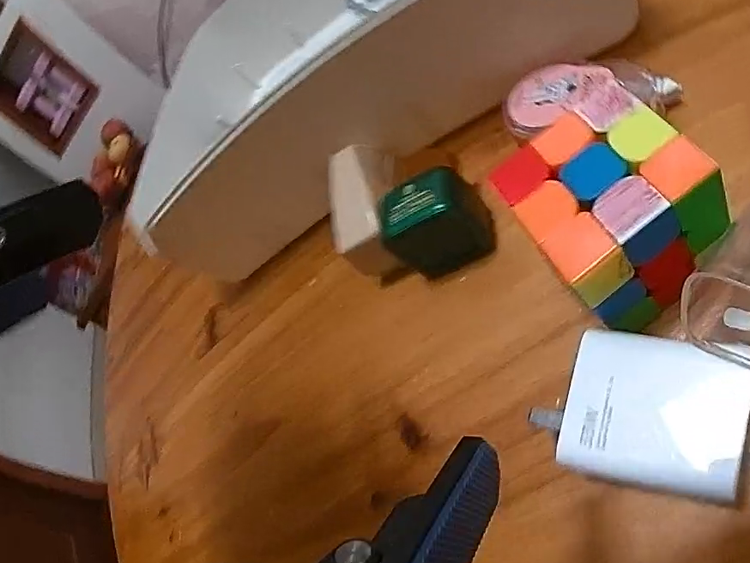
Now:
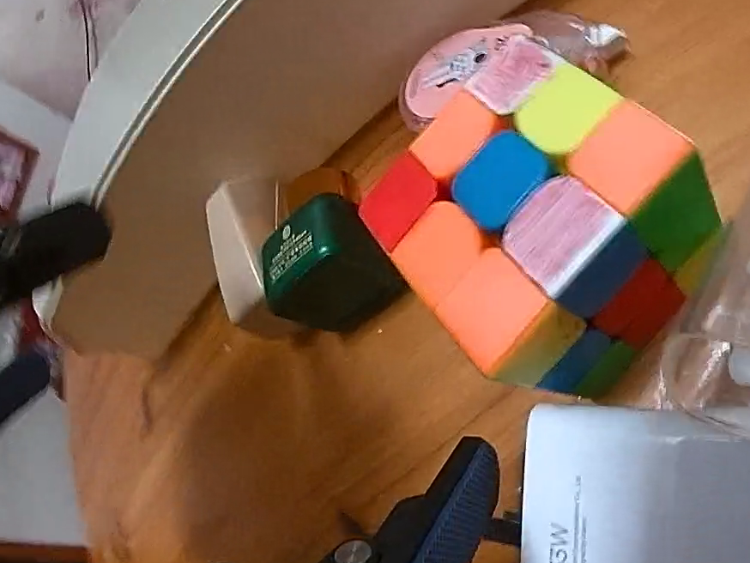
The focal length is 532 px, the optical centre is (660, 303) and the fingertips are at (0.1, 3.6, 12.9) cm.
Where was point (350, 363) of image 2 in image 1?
[431, 301]
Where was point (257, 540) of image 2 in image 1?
[311, 437]
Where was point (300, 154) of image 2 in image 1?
[412, 135]
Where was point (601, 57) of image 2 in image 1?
[662, 101]
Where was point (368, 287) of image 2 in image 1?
[464, 242]
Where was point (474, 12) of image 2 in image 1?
[567, 52]
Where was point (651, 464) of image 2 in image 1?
[662, 374]
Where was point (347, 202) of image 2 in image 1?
[457, 175]
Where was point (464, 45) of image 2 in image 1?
[559, 76]
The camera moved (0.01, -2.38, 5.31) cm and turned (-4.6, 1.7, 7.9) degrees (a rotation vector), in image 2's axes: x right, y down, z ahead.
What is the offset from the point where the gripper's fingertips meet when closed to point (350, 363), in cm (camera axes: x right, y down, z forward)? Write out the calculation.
Same point in image 1: (431, 301)
Lens distortion: too large to triangulate
Depth ≈ 15.5 cm
Right of the camera ≈ -10.3 cm
Down from the camera ≈ 2.0 cm
Offset = (right, down, depth) − fingertips = (-10.3, 2.0, 15.5) − (0.1, 3.6, 12.9) = (-10.4, -1.6, 2.6) cm
Between the fingers? no
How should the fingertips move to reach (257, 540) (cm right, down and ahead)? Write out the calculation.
Same point in image 1: (311, 437)
Lens distortion: too large to triangulate
Depth ≈ 14.9 cm
Right of the camera ≈ -16.0 cm
Down from the camera ≈ 9.4 cm
Offset = (right, down, depth) − fingertips = (-16.0, 9.4, 14.9) − (0.1, 3.6, 12.9) = (-16.1, 5.8, 2.0) cm
Between the fingers? no
